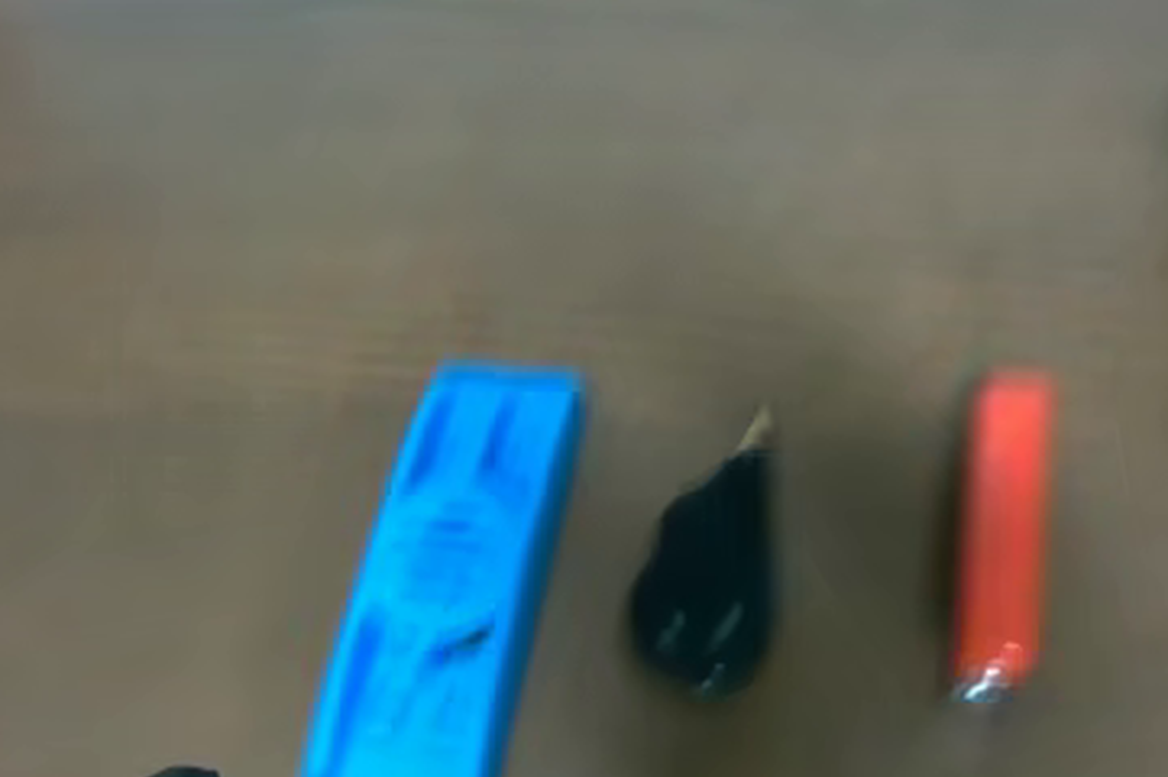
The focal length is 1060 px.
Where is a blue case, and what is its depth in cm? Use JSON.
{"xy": [438, 619], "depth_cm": 31.6}
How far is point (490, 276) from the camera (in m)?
0.411
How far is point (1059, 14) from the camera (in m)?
0.460
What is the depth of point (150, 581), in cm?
35.8
